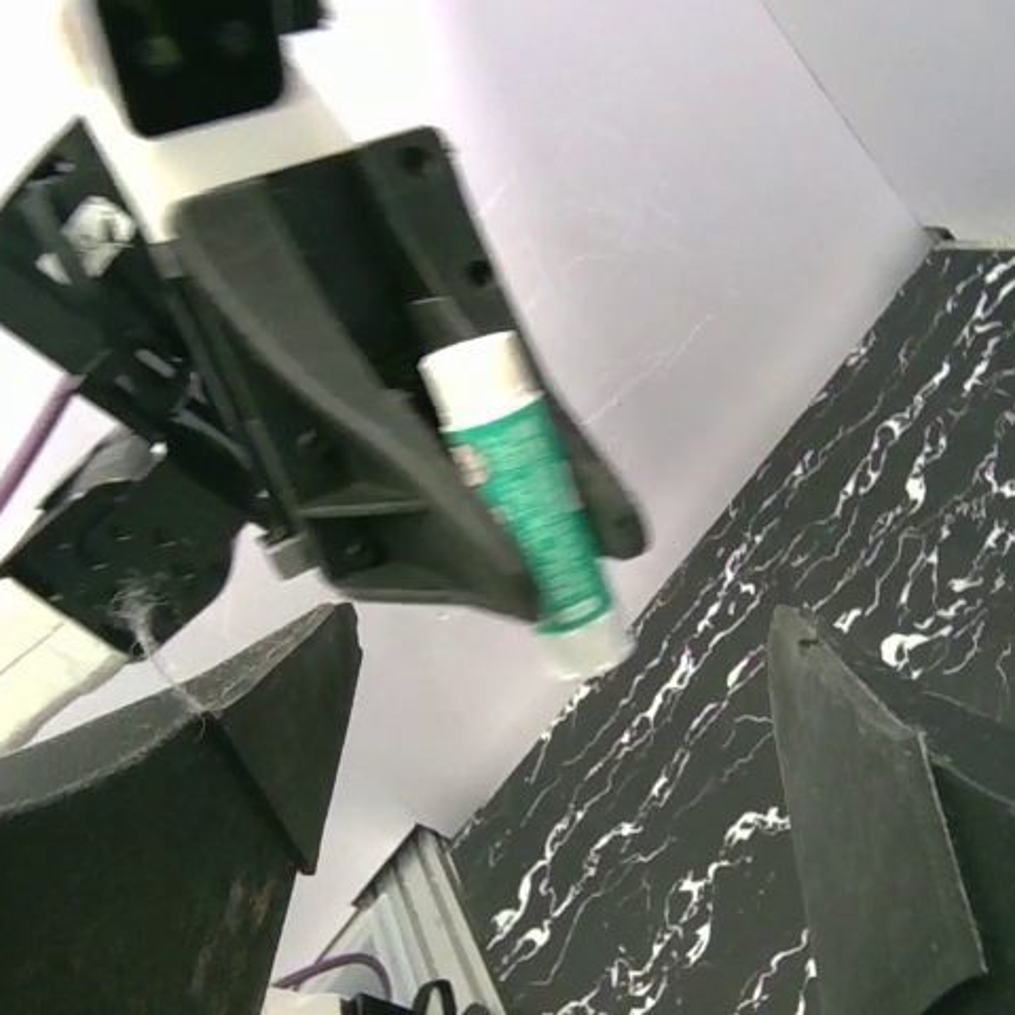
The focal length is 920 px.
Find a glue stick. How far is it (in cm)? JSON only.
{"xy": [502, 438], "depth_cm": 18.0}
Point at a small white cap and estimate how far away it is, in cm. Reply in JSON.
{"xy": [476, 371], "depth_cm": 17.8}
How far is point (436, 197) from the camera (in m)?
0.223
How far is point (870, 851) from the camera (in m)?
0.094
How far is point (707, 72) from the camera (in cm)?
76.1
